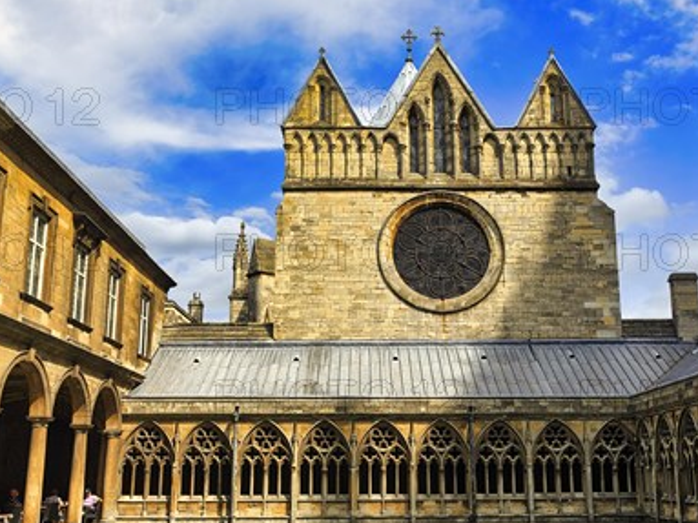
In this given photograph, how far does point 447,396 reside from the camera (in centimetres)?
2243

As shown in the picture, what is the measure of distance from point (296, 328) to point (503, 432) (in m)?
10.2

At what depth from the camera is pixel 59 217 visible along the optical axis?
19.4 m

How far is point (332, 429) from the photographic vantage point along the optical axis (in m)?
22.1

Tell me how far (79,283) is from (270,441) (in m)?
7.22

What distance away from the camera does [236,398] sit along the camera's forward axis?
2229cm

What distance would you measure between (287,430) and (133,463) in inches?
191

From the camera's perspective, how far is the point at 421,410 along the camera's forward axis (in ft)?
71.8

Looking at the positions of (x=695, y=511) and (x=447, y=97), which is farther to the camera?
(x=447, y=97)

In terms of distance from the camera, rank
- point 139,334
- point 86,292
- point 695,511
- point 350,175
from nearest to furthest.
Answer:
point 695,511 → point 86,292 → point 139,334 → point 350,175

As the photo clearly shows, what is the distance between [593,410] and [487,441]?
11.0ft

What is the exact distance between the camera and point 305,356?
25949mm

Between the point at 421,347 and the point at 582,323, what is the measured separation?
23.0 feet

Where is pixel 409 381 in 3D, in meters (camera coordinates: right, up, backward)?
(2.00, -3.99, -23.95)

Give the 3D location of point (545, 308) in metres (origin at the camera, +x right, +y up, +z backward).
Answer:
(7.94, -1.90, -28.93)

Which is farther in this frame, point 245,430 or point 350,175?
point 350,175

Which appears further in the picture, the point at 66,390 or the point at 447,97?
the point at 447,97

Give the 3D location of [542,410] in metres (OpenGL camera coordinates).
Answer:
(5.86, -4.52, -21.58)

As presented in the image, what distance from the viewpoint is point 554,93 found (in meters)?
31.6

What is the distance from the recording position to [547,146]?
30580mm

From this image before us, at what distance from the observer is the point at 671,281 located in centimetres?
2829

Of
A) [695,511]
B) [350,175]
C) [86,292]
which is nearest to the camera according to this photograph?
[695,511]

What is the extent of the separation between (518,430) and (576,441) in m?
1.82
